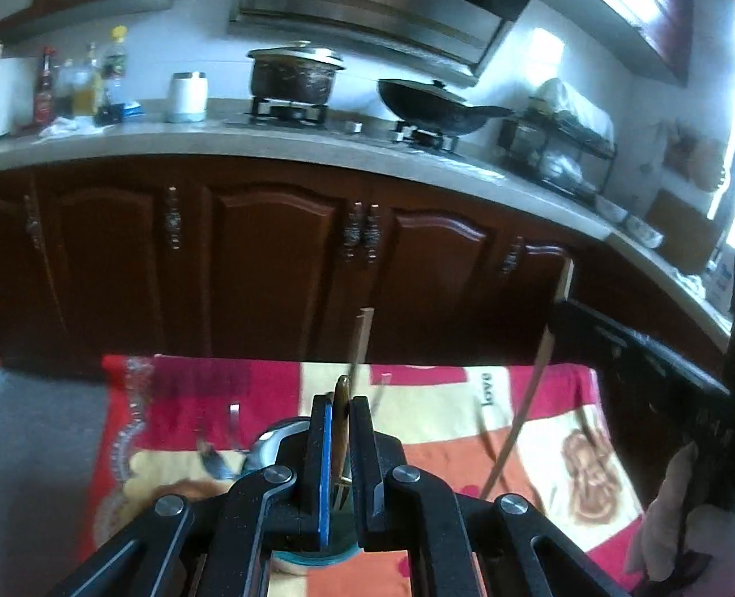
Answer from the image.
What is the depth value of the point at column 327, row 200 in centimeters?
72.1 centimetres
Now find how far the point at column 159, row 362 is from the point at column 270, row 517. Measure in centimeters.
41.4 centimetres
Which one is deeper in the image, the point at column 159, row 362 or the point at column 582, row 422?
the point at column 582, row 422
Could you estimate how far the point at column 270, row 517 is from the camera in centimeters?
6.5 centimetres
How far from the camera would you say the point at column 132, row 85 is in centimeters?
84.0 centimetres
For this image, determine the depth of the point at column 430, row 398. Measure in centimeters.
48.7 centimetres
